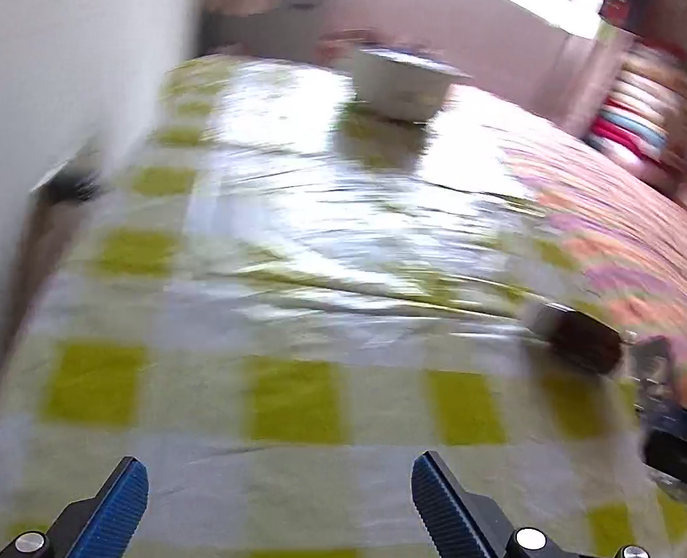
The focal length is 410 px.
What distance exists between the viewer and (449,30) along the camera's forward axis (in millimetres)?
2269

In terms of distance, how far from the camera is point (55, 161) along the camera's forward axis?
518mm

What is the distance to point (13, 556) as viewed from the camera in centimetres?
4.4

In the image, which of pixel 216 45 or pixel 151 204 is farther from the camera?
pixel 216 45

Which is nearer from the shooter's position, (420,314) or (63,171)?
(420,314)

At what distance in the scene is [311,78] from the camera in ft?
2.620

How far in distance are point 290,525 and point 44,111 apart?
621mm

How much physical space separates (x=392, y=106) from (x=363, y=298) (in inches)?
18.39

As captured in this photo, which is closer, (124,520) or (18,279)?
(124,520)

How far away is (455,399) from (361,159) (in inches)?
13.27

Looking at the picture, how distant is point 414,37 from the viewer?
7.528 feet

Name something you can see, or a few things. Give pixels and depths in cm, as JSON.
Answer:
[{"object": "glossy yellow-and-white checked plastic cloth", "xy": [280, 312], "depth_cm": 26.2}]

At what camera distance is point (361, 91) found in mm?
639

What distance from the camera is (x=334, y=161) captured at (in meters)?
0.471

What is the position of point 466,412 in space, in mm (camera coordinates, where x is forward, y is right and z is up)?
(244, 82, -82)

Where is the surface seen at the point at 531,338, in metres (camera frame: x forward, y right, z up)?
(0.326, 0.166, -0.045)

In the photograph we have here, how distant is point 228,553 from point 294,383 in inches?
4.03

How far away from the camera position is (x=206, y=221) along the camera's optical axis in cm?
31.6
